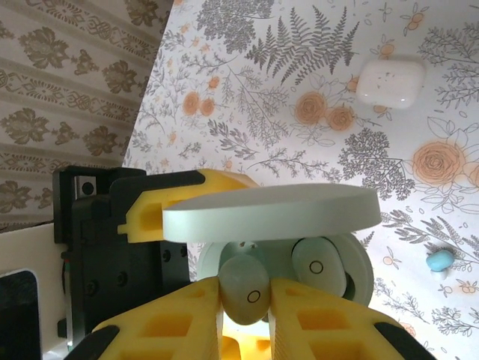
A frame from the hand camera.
### Which lies at a greater distance from the gripper's fingertips, the loose teal earbud at pixel x=440, y=260 or the pale green earbud at pixel x=243, y=289?
the loose teal earbud

### Tell me the name of whichever is farther from the gripper's fingertips, the lid or the closed white case at pixel x=391, y=81.
the closed white case

